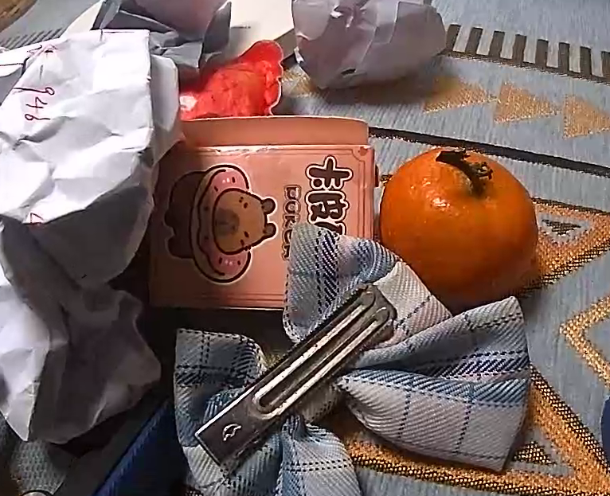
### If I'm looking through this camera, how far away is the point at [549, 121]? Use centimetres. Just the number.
16.3

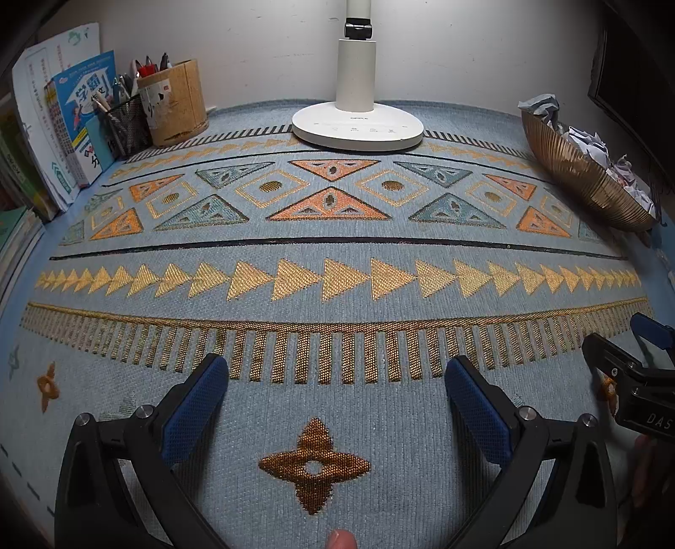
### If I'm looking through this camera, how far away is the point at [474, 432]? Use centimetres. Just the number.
7.2

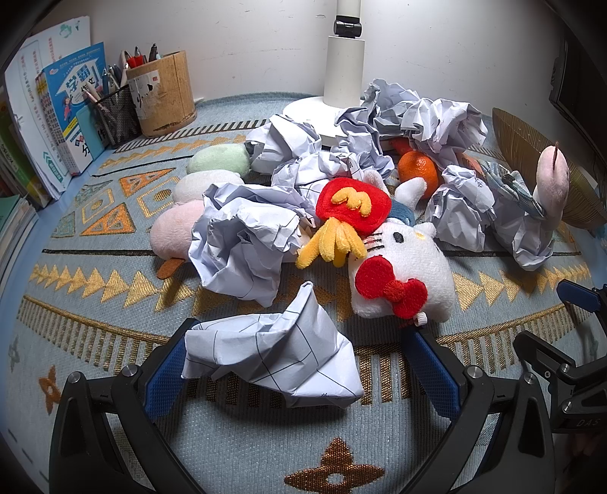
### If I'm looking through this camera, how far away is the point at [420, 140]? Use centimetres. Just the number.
13.8

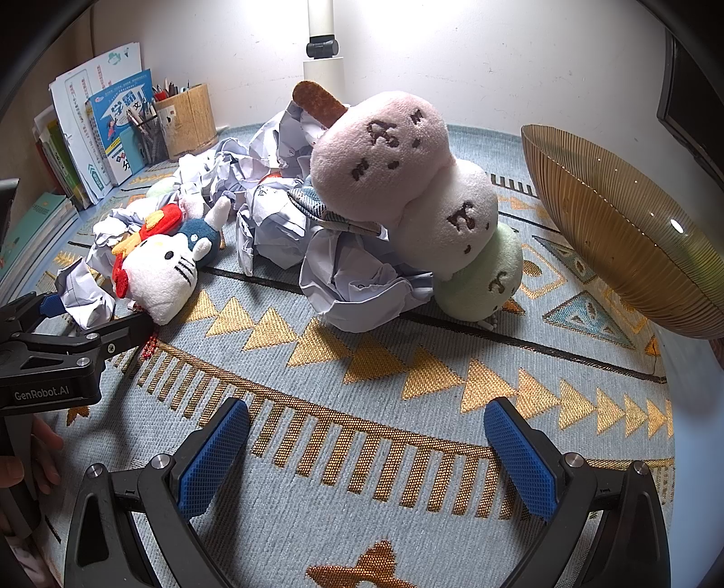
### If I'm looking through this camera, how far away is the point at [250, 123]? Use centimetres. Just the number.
34.9

